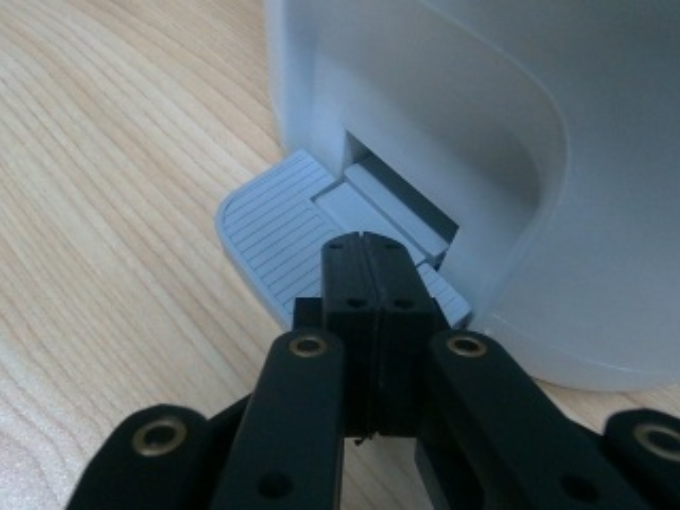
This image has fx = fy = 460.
distance from camera to the point at (x=22, y=351) (centimetres): 11
the point at (x=457, y=190) observed depth (centimetres): 10
distance from camera to the grey pedal at (x=279, y=228) (centimetres): 13
far object the point at (x=576, y=343) vs the point at (x=126, y=26): point at (x=126, y=26)
dist the point at (x=557, y=283) to the point at (x=457, y=190) (centimetres): 3
depth of the point at (x=313, y=149) (centimetres): 14
the point at (x=557, y=283) depth (centimetres): 9
the point at (x=532, y=145) depth estimate (centimetres): 8
